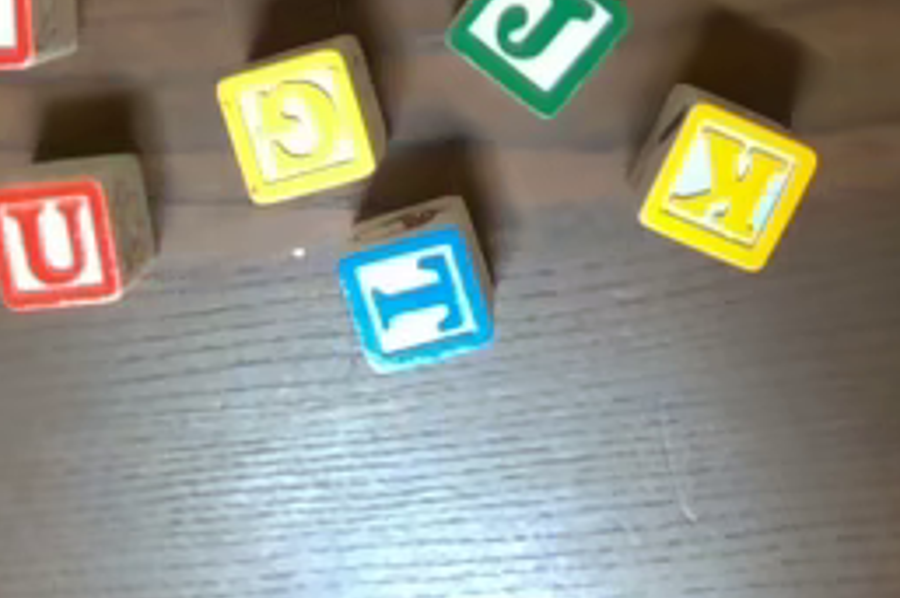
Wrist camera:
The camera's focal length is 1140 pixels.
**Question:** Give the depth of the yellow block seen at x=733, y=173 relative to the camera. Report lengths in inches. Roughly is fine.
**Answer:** Approximately 10 in

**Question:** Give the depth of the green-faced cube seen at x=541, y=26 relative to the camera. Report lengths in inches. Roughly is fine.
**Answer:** Approximately 10 in

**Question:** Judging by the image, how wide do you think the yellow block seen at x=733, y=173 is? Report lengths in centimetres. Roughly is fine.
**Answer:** Approximately 3 cm

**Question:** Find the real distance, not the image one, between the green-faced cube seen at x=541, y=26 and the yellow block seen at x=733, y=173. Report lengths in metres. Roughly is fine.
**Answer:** Approximately 0.05 m

